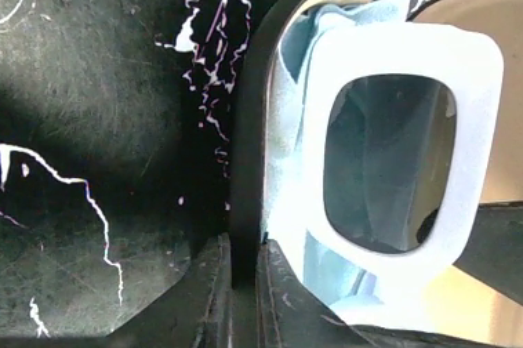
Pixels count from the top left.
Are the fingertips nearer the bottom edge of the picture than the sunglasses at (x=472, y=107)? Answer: Yes.
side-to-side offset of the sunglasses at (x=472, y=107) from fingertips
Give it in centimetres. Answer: About 5.5 centimetres right, I think.
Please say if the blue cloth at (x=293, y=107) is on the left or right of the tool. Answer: right
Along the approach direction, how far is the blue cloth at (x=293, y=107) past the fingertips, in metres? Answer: Around 0.014 metres to go.
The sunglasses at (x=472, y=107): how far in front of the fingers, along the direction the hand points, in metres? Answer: 0.014 metres forward.
